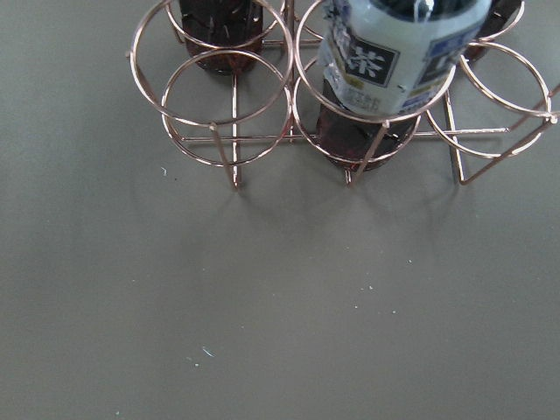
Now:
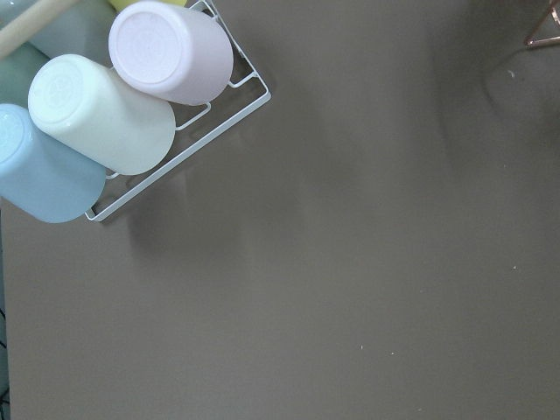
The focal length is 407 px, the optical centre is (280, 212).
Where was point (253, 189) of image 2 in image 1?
out of view
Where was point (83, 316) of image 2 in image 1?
out of view
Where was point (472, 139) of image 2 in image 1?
[104, 243]
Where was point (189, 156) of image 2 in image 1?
out of view
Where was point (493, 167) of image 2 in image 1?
[121, 280]
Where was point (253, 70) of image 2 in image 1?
out of view
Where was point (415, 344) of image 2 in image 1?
out of view
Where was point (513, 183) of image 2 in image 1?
[138, 302]
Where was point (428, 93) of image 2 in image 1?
[69, 182]
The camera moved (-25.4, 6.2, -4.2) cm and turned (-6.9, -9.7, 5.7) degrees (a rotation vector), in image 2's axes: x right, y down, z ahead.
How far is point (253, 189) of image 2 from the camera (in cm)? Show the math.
In image 1: out of view, so can't triangulate
Depth ≈ 40.4 cm
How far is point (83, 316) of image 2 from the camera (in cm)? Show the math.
In image 1: out of view, so can't triangulate
Depth ≈ 42.1 cm
